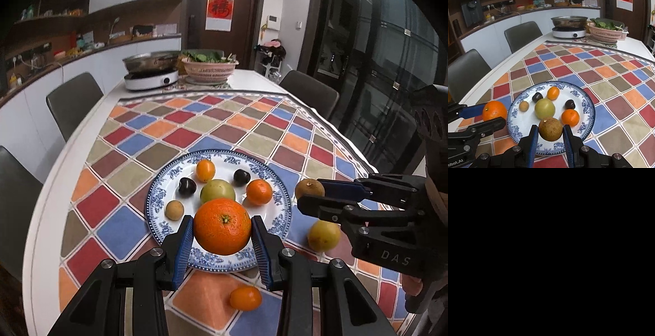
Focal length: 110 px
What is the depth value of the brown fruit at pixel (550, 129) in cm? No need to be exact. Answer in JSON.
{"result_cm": 11}

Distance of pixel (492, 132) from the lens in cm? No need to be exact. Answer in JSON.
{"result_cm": 11}

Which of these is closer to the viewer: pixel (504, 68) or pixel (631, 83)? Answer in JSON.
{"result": "pixel (631, 83)"}

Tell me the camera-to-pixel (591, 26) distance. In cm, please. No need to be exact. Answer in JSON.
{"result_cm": 56}

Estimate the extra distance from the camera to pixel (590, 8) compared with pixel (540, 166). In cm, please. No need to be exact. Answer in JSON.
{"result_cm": 122}

